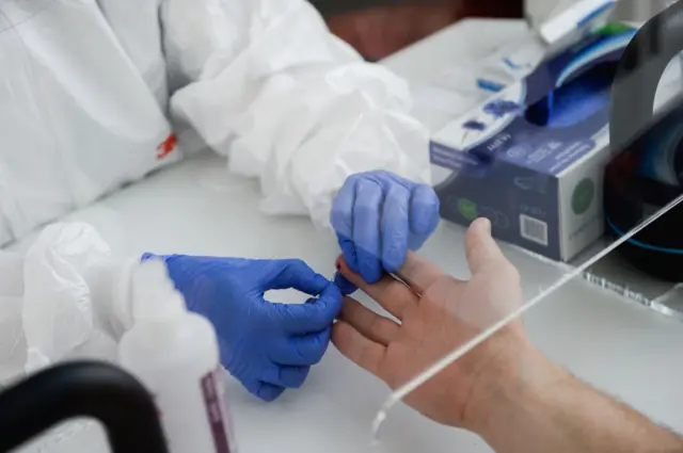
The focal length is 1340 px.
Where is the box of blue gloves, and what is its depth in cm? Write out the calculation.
Location: (537, 152)
Opposite edges: (494, 233), (618, 25)
Apparent size = sqrt((618 - 494)^2 + (233 - 25)^2) = 242 px
Real size: about 23.0 cm
Depth = focal length * real size / apparent size = 1340 * 23.0 / 242 = 127.4 cm
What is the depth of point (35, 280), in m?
1.112
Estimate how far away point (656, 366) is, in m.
1.112
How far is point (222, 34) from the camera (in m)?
1.394
